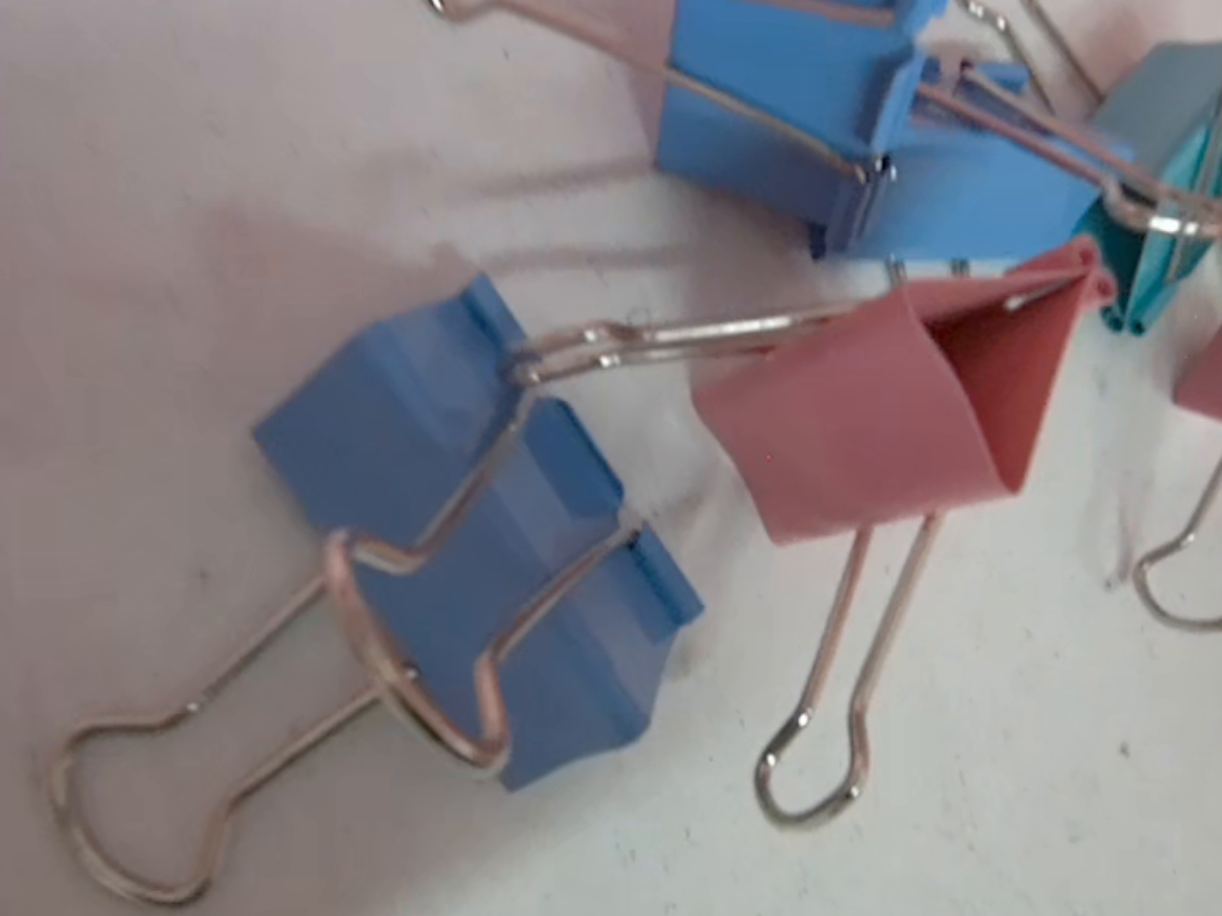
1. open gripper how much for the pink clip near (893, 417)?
approx. 2.4 centimeters
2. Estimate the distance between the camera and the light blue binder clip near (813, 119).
approx. 15.3 centimeters
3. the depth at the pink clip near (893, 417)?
approx. 12.8 centimeters
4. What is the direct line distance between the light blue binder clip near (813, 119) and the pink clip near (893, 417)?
approx. 4.6 centimeters
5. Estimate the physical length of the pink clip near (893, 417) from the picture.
approx. 4.1 centimeters
